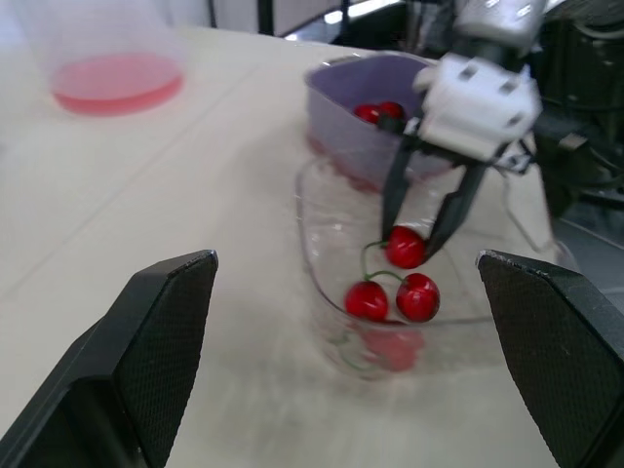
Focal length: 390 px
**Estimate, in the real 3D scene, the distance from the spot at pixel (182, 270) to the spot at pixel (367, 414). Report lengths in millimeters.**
My estimate is 176 millimeters.

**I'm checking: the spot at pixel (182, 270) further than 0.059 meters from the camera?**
yes

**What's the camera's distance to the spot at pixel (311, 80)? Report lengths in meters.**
Around 0.380 meters.

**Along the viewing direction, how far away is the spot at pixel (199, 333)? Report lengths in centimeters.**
Around 8.5 centimeters.

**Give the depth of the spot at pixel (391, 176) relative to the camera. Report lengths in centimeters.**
I'd say 26.7 centimeters.

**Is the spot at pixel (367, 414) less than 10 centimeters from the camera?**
no

